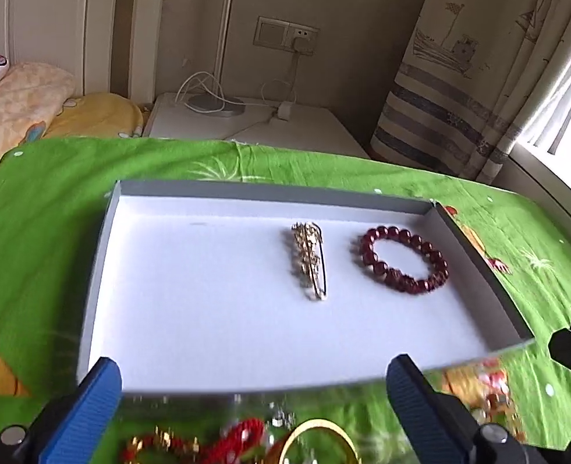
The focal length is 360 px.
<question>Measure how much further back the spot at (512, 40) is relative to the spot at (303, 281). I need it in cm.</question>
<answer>34.0 cm</answer>
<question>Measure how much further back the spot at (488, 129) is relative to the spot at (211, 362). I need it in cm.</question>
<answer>44.8 cm</answer>
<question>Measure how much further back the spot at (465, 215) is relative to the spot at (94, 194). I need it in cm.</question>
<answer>13.3 cm</answer>
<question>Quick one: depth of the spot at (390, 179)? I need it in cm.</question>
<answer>42.1 cm</answer>
